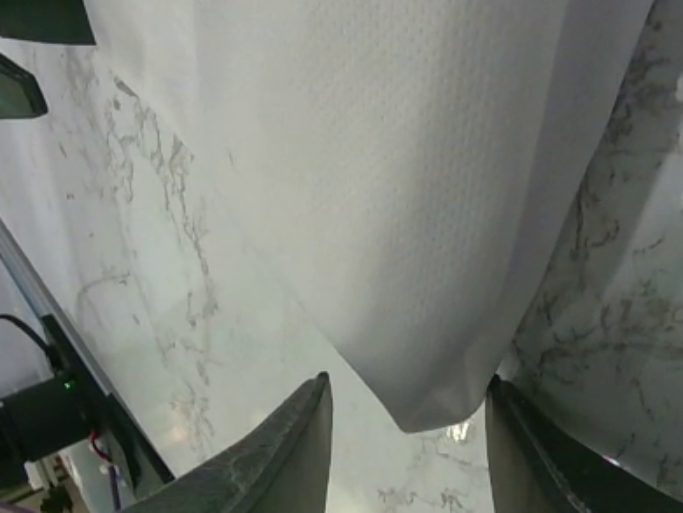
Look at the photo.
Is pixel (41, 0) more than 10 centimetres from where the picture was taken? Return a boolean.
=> True
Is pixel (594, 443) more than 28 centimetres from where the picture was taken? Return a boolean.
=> False
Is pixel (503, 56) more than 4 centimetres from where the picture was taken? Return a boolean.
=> True
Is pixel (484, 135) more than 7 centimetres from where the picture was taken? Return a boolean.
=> True
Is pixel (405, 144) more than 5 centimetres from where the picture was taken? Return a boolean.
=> True
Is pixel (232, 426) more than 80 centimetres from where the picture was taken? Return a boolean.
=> False
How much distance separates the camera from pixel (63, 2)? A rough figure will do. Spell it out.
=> Twenty-five centimetres
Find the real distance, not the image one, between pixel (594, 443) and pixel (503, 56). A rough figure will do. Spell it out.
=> Eight centimetres
